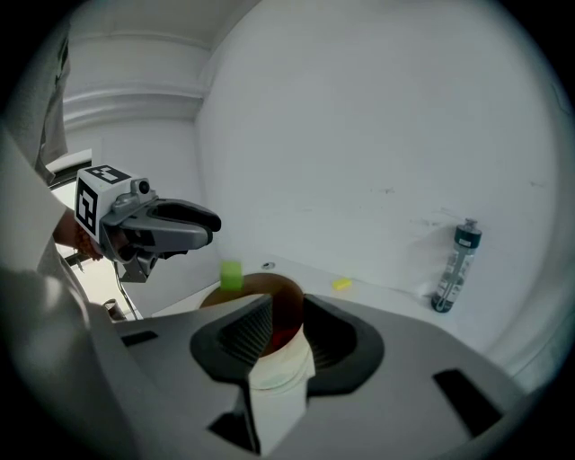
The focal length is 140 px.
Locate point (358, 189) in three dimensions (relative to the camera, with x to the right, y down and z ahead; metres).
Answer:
(0.206, -0.115, 0.364)

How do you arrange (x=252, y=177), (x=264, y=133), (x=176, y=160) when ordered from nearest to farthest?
(x=264, y=133)
(x=252, y=177)
(x=176, y=160)

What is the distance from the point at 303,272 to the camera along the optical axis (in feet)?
1.764

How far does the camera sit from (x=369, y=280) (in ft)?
1.346

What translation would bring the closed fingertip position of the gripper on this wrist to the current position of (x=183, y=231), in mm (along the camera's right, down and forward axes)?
(-97, -50, 10)

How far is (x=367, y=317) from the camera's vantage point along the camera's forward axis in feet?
0.209

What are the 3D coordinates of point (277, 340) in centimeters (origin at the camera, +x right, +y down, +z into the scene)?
(-2.4, 24.4, 24.5)

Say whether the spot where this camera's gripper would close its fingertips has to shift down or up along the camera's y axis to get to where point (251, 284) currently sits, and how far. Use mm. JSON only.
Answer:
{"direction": "down", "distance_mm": 62}

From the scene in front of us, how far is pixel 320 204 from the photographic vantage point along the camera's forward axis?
18.08 inches

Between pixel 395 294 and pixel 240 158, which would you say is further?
pixel 240 158

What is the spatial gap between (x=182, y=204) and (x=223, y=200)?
0.870 m

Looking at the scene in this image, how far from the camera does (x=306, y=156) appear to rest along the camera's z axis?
437 mm

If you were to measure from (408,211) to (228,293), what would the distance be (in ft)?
1.548

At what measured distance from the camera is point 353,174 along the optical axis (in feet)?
1.181

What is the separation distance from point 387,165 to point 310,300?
38.5 centimetres

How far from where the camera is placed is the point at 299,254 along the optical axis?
59.1 cm

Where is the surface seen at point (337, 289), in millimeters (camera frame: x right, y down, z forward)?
(166, 208, 418)

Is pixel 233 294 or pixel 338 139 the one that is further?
pixel 338 139

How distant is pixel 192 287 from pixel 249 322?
1685mm

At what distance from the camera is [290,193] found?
1.735ft

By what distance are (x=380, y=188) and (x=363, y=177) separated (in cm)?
5.7

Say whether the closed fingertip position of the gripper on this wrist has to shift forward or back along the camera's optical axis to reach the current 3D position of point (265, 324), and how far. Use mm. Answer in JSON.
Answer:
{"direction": "back", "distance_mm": 20}

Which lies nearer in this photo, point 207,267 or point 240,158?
point 240,158

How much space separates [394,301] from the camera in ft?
1.037

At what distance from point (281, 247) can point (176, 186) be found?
1.230 meters

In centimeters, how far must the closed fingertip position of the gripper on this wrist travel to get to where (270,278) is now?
16.0

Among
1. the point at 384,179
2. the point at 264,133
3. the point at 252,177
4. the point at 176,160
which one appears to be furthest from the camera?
the point at 176,160
